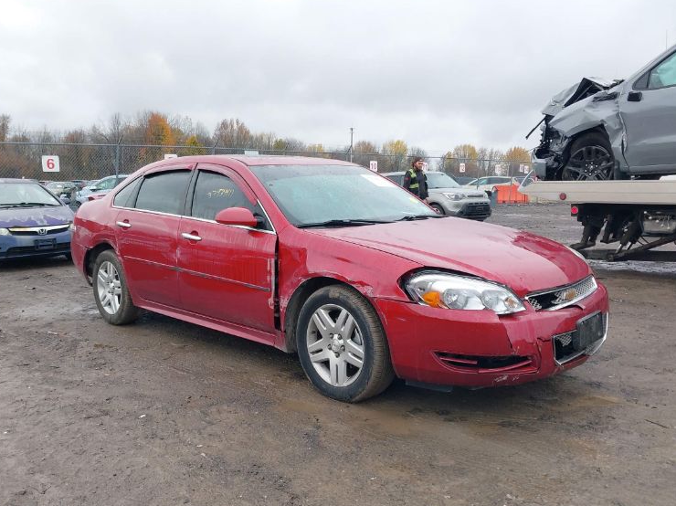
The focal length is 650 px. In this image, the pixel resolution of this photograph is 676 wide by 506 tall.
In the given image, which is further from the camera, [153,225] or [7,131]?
[7,131]

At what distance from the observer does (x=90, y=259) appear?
636 cm

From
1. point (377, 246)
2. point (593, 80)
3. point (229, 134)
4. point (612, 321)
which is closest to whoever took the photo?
point (377, 246)

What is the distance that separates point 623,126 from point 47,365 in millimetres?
6576

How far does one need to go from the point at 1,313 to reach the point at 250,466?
15.6 feet

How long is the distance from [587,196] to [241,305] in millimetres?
5087

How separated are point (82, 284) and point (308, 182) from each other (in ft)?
15.9

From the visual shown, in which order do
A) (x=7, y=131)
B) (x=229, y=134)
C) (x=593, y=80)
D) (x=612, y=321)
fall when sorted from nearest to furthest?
(x=612, y=321) → (x=593, y=80) → (x=7, y=131) → (x=229, y=134)

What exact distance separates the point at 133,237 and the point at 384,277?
275 centimetres

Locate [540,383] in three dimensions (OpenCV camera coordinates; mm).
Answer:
(1376, 885, 4392)

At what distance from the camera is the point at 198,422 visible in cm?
378

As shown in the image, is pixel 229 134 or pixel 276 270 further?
pixel 229 134

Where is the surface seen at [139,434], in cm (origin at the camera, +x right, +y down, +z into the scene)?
(-111, 101, 362)

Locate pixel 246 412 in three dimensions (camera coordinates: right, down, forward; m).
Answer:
(-0.56, 0.97, 3.94)

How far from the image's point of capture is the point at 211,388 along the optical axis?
435 cm

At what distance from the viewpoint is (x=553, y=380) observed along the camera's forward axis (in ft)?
14.5

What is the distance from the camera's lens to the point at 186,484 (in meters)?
3.05

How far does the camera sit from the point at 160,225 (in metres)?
5.33

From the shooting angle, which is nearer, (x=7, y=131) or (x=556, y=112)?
(x=556, y=112)

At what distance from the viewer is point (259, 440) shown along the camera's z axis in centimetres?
352

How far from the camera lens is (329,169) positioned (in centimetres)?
535

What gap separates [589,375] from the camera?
4522 millimetres

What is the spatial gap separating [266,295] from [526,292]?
1.73m
